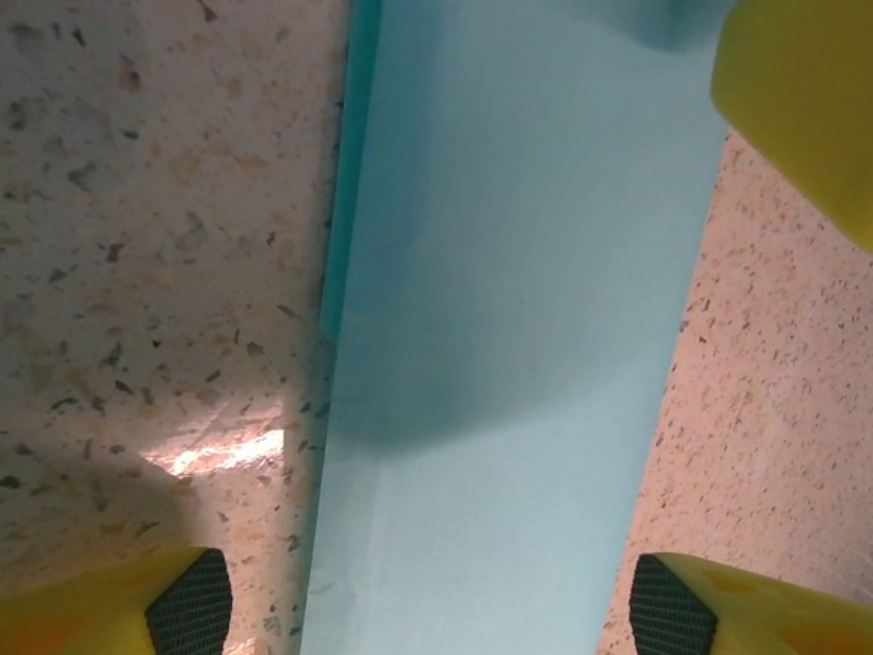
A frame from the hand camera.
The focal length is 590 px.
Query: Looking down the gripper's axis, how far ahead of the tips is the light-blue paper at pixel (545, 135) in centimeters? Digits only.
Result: 4.6
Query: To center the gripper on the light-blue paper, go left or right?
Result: right
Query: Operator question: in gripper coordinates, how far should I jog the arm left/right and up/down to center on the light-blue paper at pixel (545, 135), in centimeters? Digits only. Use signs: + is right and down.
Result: (2.0, -6.1)
